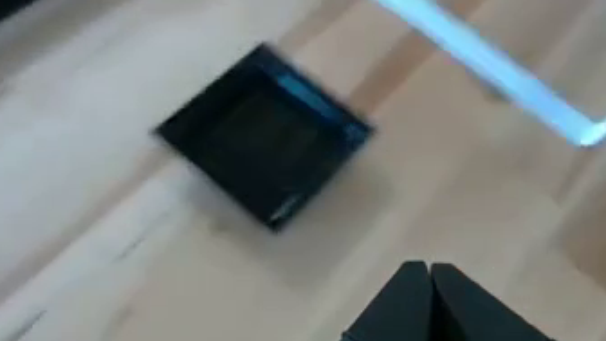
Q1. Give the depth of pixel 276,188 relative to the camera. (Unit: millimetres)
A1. 230 mm

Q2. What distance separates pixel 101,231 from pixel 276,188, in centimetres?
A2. 6.5 cm

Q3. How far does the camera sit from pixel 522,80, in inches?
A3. 10.7 in

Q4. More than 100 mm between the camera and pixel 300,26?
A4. yes

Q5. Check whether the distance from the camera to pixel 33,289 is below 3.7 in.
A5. no

